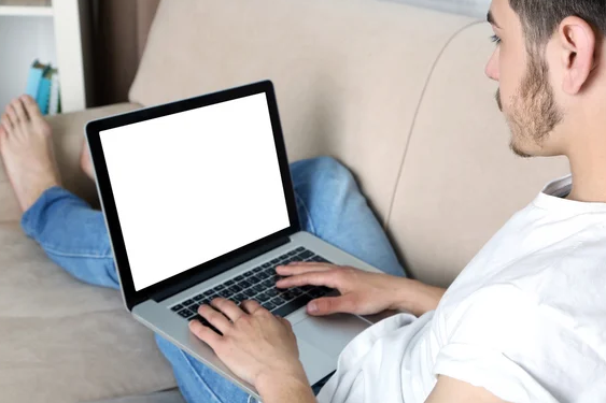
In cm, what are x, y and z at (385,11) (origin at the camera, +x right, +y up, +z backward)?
(16, 37, -140)

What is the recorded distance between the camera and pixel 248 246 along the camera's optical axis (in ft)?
3.99

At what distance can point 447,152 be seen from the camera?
1.20 m

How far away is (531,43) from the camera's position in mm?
675

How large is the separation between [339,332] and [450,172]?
33cm

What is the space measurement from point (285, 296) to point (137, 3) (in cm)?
134

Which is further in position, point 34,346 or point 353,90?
point 353,90

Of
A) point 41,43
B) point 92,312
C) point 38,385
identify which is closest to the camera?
point 38,385

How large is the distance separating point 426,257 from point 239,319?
41 cm

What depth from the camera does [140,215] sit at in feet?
3.44

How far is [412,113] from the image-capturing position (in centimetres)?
127

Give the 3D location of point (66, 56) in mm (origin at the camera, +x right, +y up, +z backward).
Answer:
(-614, 377, -1881)

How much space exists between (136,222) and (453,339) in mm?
566

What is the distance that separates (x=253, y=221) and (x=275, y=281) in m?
0.12

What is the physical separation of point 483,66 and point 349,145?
30cm

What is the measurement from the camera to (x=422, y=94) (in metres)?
1.26

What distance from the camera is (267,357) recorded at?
87 centimetres

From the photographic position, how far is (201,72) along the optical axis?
1.64 meters

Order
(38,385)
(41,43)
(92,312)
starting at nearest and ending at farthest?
(38,385) < (92,312) < (41,43)

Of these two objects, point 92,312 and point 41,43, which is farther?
point 41,43

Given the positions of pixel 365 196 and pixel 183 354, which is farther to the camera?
pixel 365 196

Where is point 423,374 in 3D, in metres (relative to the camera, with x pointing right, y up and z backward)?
(0.13, -0.19, -0.79)

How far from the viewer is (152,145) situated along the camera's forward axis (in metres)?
1.08
